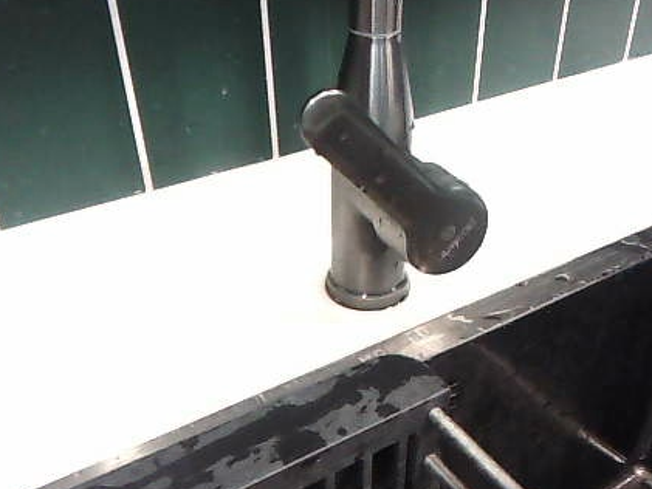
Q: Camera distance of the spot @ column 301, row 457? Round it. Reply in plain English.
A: 29 cm from the camera.
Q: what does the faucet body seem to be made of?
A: It looks like dark grey metal with a brushed finish.
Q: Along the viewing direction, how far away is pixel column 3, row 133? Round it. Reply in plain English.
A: Its depth is about 34 cm.
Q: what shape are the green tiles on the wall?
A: They look like tall upright rectangles.
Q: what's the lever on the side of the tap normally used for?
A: It's normally used to turn the water on and off and adjust the flow or temperature.
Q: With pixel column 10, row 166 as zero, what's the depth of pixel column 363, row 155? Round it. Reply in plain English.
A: About -8 cm.
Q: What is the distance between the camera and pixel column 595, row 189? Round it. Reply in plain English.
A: About 50 cm.
